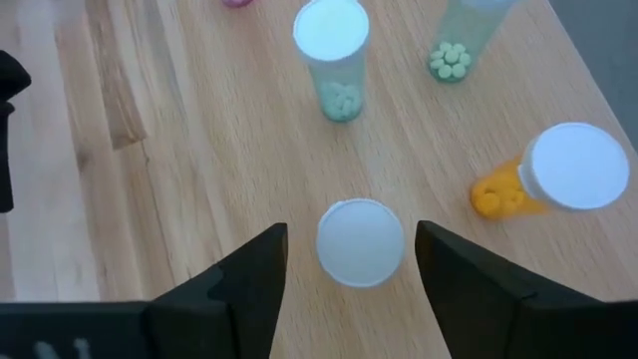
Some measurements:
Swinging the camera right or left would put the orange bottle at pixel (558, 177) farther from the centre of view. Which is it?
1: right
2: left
2
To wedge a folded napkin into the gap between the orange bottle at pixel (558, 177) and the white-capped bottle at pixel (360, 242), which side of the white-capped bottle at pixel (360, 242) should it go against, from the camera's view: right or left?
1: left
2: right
2
